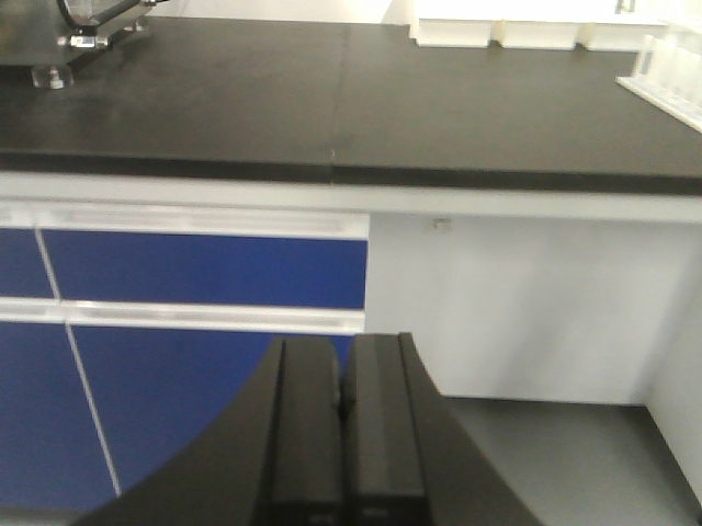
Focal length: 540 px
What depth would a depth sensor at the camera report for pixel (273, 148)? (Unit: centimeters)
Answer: 59.2 cm.
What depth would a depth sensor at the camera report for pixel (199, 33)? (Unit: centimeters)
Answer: 104.9 cm.
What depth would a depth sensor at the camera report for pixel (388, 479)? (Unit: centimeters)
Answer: 7.5 cm.
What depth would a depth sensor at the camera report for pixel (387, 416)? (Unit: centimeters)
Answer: 8.7 cm.
